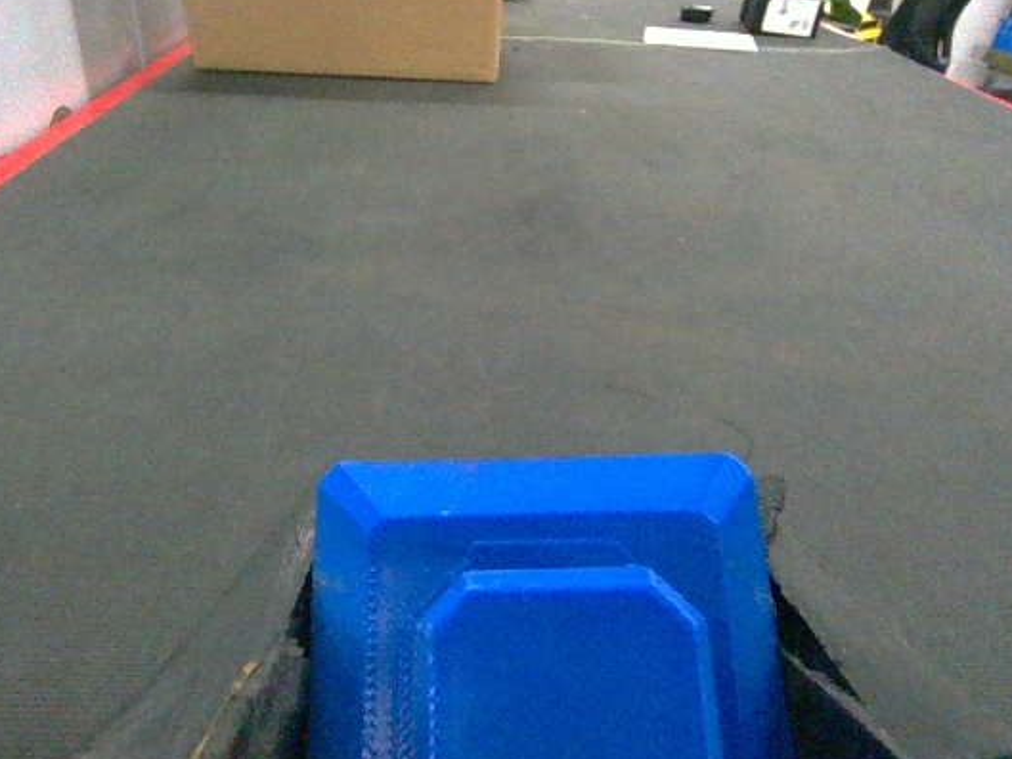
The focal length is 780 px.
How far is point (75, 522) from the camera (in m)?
0.383
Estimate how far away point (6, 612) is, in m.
0.339
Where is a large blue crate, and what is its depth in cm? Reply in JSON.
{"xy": [538, 616], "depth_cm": 6.7}
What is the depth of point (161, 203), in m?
0.733
